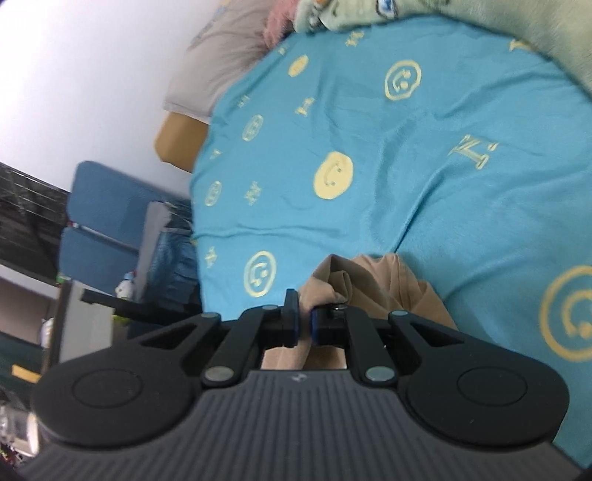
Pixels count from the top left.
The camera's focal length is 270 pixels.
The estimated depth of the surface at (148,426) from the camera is 1.3 in.
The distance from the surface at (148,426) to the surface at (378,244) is 10.4 in.
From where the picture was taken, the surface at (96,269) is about 49.0 in away.
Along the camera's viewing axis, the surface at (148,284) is 39.5 in out.
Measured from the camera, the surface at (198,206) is 30.2 in away.
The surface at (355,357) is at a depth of 2.5 in.
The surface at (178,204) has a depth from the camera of 47.8 in.
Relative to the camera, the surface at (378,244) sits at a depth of 10.8 in.
